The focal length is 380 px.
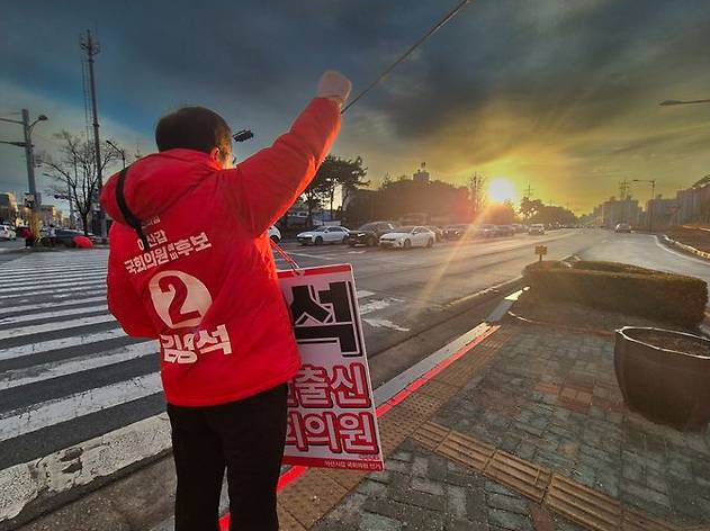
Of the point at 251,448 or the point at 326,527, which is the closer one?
the point at 251,448

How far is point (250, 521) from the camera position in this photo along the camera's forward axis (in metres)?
1.30

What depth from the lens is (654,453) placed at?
9.20ft

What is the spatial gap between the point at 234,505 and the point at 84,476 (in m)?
2.13

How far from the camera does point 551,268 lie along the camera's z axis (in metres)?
8.15

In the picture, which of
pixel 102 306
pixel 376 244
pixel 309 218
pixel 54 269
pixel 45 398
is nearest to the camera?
pixel 45 398

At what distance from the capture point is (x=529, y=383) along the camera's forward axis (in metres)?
3.99

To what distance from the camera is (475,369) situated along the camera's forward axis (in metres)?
4.34

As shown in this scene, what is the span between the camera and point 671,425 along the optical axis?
10.2 ft

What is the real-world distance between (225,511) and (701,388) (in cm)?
354

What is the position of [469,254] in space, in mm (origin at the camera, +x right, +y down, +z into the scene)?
(6134, -579, 20523)

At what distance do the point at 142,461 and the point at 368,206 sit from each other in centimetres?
5085

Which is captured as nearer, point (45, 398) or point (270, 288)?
point (270, 288)

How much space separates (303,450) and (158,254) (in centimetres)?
116

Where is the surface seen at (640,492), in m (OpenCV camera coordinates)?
(1.81, 1.43, 2.43)

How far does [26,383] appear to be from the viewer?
4.03m

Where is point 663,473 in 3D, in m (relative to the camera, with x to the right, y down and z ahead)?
(2.09, 1.40, 2.60)

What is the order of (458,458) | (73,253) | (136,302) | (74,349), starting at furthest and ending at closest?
(73,253), (74,349), (458,458), (136,302)

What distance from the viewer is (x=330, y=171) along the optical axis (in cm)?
4117

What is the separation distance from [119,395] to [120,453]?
109 centimetres

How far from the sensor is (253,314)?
1268 millimetres

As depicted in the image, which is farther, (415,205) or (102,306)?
(415,205)

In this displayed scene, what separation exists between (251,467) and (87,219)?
45.2 meters
